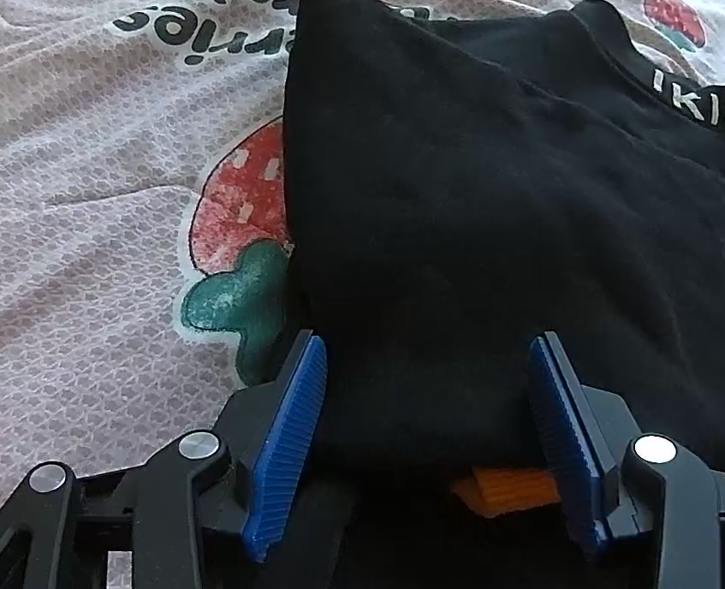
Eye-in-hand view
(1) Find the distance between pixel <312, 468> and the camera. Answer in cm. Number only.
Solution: 11.3
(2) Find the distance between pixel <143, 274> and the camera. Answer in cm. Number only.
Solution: 14.1
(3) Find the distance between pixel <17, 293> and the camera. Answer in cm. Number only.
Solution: 12.8
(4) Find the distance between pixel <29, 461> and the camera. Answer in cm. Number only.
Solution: 10.8
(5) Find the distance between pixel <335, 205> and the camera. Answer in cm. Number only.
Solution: 13.5
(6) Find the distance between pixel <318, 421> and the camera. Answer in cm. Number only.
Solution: 11.5
